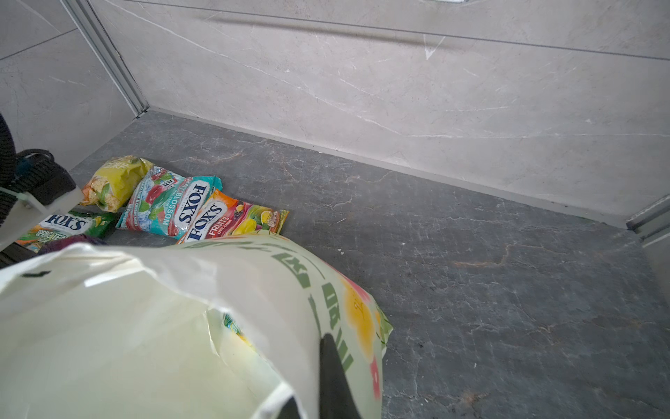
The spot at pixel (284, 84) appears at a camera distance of 479 mm.
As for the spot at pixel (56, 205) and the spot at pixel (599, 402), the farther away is the spot at pixel (599, 402).
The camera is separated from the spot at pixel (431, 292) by 350 mm.
